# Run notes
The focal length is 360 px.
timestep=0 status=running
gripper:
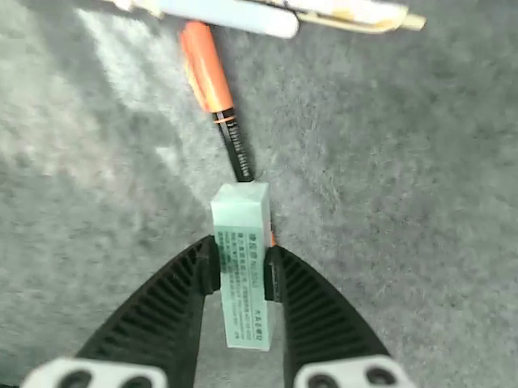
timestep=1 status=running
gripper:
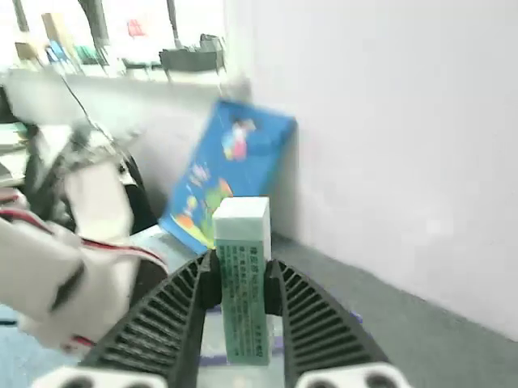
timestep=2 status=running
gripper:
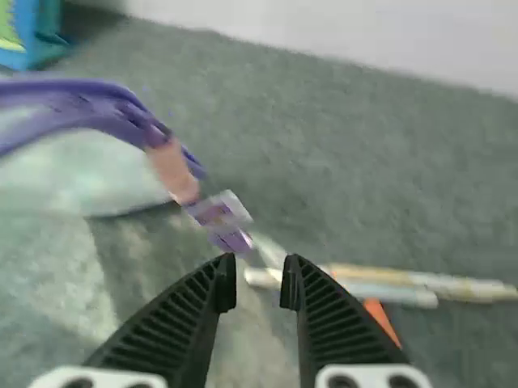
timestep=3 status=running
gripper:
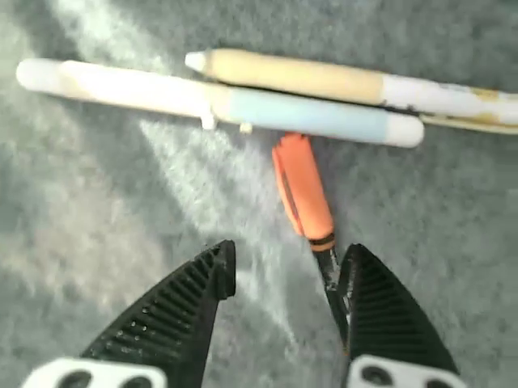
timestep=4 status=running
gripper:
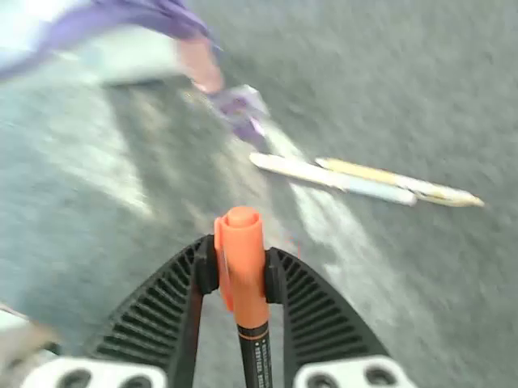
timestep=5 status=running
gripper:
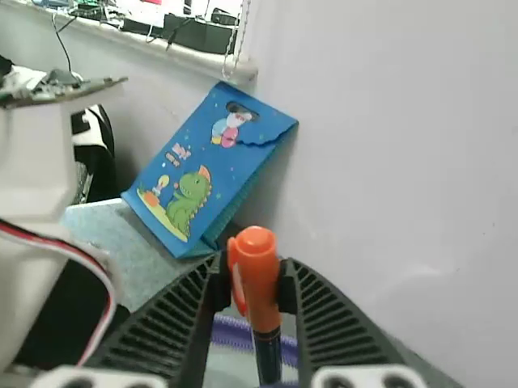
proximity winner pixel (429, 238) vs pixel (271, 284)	pixel (271, 284)
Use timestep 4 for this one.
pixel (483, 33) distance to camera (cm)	35.3
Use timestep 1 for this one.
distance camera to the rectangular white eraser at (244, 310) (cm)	12.7
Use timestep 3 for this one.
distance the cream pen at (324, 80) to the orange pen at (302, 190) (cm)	4.0
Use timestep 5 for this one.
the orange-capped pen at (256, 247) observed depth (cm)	12.0
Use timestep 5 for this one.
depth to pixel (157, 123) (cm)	82.4
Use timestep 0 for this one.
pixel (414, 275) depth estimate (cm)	23.6
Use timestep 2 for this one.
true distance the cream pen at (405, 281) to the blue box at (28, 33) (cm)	48.1
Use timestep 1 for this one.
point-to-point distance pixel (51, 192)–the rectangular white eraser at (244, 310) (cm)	93.0
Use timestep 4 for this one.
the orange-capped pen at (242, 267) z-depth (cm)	12.6
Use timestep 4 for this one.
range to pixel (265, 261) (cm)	13.1
